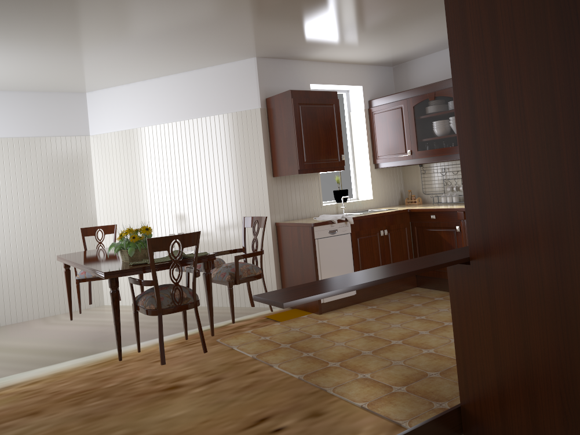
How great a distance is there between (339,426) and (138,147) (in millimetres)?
3958

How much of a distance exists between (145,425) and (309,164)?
2.66 m

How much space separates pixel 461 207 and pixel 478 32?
2.97 meters

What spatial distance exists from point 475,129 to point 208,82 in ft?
11.8

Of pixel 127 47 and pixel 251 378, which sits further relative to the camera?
pixel 127 47

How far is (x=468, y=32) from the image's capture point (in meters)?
2.04

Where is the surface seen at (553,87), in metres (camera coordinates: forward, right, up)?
(1.79, 0.94, 0.46)

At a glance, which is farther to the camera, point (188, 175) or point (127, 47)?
point (188, 175)

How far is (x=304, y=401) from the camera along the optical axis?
2881mm

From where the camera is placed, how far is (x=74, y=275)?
5761 mm

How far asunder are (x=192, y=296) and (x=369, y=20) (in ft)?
8.47

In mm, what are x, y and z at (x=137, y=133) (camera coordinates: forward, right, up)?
(5551, -1677, 920)

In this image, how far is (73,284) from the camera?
18.9ft

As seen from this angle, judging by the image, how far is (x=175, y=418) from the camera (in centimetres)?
282

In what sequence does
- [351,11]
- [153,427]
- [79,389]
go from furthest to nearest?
[351,11]
[79,389]
[153,427]

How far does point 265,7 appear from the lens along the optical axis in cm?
354

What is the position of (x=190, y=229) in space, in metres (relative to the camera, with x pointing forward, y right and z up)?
(5.38, -1.04, -0.12)

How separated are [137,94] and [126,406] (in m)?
3.55

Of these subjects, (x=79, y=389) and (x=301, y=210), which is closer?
(x=79, y=389)

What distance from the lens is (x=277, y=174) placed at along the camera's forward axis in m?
4.95

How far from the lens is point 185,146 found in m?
5.31

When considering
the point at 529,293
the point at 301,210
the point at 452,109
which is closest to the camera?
the point at 529,293

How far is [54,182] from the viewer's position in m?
5.62
